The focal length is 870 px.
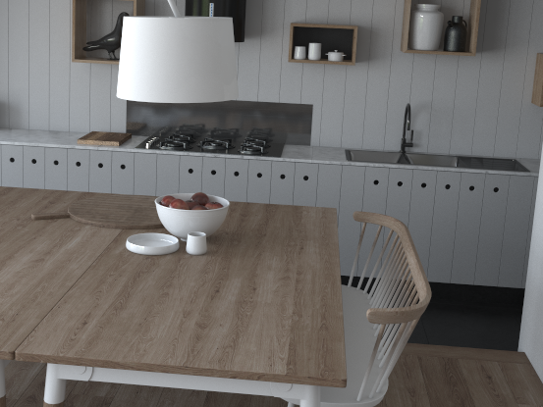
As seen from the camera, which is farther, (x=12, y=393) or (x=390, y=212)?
(x=390, y=212)

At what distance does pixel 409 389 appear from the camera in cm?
412

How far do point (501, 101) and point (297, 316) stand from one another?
12.3ft

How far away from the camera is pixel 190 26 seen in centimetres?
295

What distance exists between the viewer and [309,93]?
6.15 meters

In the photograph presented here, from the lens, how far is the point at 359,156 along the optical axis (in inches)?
240

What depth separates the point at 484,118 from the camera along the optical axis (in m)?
6.11

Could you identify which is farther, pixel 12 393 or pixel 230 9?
pixel 230 9

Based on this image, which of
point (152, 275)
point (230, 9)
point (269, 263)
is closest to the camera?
point (152, 275)

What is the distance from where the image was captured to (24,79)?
6242 millimetres

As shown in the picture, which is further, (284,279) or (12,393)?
(12,393)

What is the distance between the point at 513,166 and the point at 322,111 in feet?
4.42

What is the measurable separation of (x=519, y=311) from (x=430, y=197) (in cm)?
93

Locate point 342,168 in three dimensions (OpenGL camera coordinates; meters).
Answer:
(0.50, 0.25, -6.23)

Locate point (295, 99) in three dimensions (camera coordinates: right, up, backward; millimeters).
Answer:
(164, 741, -6160)

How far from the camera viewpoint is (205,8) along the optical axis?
5649mm

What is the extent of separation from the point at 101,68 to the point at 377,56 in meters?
1.97

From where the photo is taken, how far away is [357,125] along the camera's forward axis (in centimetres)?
618

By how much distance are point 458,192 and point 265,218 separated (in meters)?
2.01

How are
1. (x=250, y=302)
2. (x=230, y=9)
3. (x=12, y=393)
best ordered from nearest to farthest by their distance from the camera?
(x=250, y=302) < (x=12, y=393) < (x=230, y=9)

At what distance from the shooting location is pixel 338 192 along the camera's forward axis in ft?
18.7

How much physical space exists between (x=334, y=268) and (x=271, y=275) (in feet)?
0.90

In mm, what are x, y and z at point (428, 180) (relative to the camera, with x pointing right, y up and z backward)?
(1013, 148, -5662)
